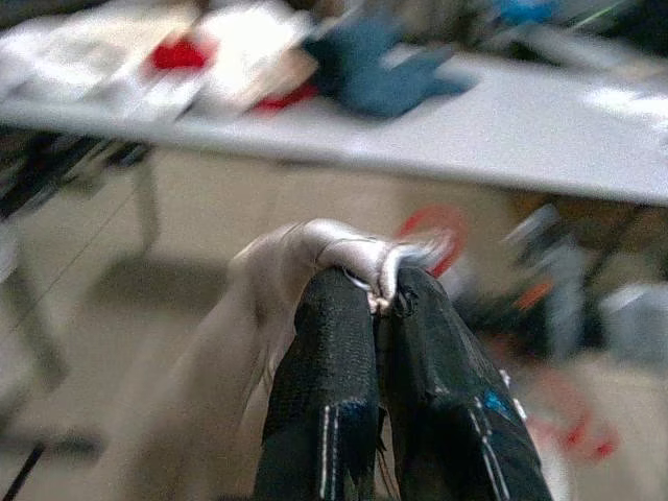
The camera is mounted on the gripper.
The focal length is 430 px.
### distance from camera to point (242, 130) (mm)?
Maybe 582 millimeters.

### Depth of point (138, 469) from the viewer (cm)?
84.9 centimeters from the camera.

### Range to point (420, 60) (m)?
Around 0.861 meters.

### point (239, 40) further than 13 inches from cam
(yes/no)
yes

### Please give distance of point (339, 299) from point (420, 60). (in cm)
It comes to 89.9 centimeters.

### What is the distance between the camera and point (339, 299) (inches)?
Looks like 2.8 inches.

